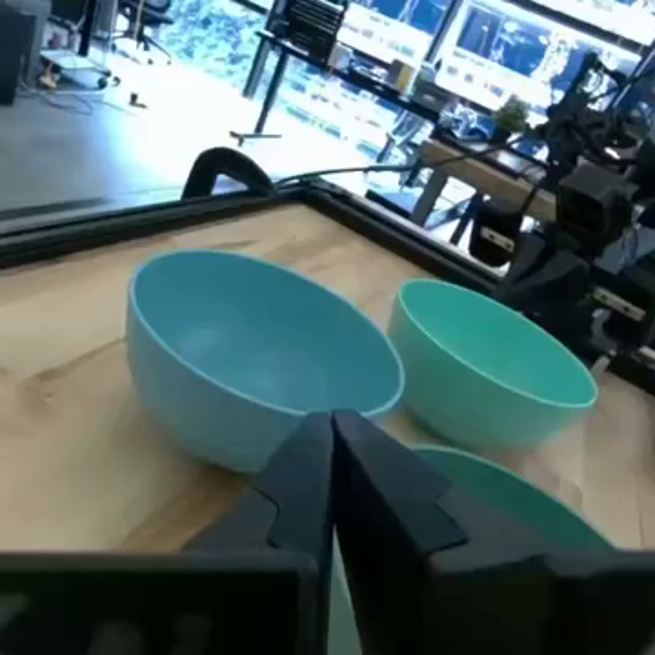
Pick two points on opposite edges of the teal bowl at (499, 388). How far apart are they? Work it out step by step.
True size ≈ 12.7 cm
Edge pixels: (388, 329), (572, 421)
Size in the image = √((572 - 388)² + (421 - 329)²) = 206 px
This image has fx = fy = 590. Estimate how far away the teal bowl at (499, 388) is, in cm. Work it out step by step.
Distance = focal length · true size / size in the image = 590 · 12.7 / 206 = 36.4 cm
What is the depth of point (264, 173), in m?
0.683
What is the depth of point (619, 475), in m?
0.474
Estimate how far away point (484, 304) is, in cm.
47.5
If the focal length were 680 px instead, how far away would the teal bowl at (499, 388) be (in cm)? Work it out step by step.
Distance = focal length · true size / size in the image = 680 · 12.7 / 206 = 41.9 cm
